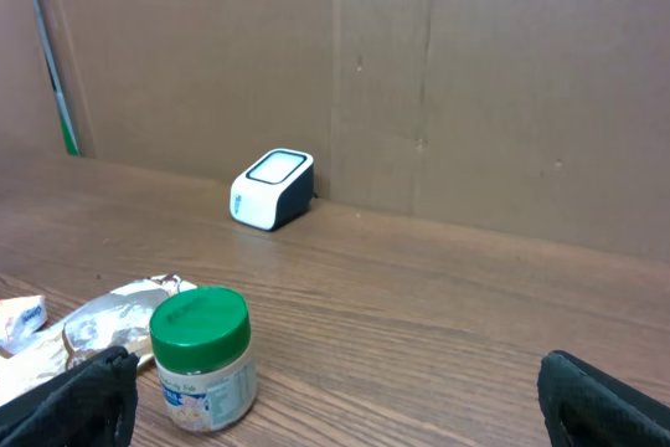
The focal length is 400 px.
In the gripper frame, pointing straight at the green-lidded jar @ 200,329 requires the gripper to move down.
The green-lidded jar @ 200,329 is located 198mm from the end effector's fingertips.
